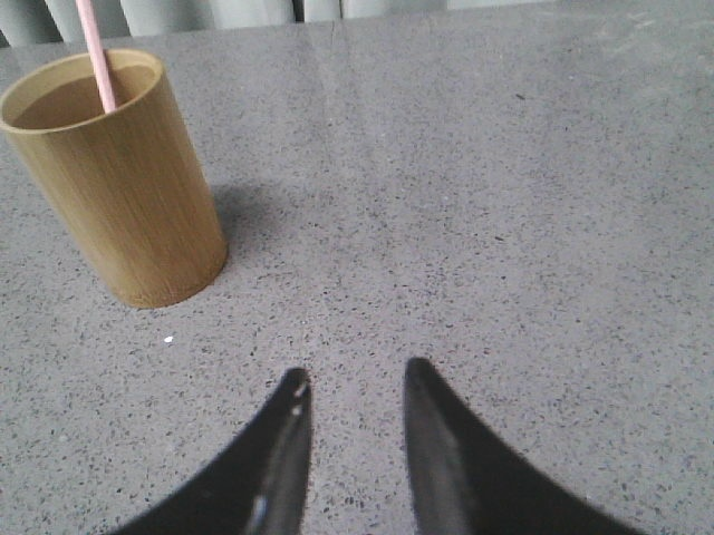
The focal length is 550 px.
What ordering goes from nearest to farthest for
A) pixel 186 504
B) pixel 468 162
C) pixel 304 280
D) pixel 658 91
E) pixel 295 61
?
pixel 186 504 → pixel 304 280 → pixel 468 162 → pixel 658 91 → pixel 295 61

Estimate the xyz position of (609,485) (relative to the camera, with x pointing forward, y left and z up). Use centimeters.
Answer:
(24.1, -11.1, -10.0)

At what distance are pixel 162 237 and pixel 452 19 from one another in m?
0.422

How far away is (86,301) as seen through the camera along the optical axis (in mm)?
345

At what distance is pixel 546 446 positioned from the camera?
0.255 metres

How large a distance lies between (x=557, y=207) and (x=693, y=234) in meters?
0.079

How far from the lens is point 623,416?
26.2cm

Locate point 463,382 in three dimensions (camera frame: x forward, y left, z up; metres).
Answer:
(0.281, -0.056, -0.066)

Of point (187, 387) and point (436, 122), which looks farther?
point (436, 122)

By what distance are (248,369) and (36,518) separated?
0.115m

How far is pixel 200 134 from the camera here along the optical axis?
0.470 m

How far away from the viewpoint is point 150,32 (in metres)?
0.626

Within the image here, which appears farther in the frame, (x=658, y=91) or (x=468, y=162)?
(x=658, y=91)

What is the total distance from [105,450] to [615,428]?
24.6 cm

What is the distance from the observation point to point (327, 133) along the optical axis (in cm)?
45.4

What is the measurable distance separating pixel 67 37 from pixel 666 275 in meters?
0.659

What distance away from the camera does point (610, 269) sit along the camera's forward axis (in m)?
0.324

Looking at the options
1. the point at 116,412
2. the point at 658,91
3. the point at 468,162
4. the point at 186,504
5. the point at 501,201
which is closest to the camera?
the point at 186,504

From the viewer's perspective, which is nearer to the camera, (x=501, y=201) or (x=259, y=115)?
(x=501, y=201)

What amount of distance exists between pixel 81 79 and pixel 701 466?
0.358 m

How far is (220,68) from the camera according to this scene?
21.67 inches

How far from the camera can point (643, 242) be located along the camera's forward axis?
1.105 ft

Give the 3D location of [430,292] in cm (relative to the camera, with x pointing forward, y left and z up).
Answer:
(32.5, -4.5, -2.2)
